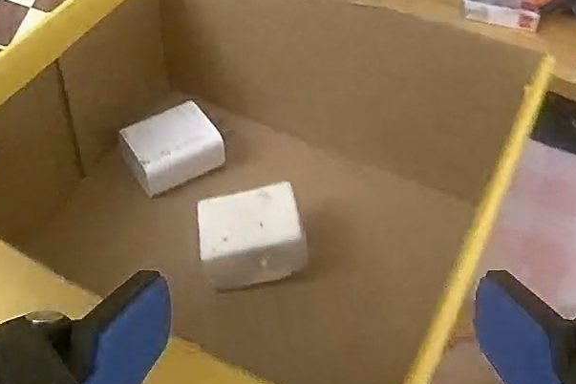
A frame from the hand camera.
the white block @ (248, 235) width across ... 5.2 cm
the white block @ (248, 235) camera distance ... 35.0 cm
